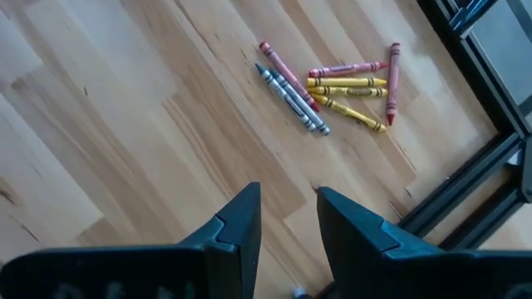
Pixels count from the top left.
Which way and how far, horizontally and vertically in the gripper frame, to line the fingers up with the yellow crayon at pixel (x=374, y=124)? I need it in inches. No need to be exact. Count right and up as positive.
4, -1
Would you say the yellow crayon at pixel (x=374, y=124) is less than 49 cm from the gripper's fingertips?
Yes
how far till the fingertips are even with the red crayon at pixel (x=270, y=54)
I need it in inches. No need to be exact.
8
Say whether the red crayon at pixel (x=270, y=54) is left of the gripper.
Yes
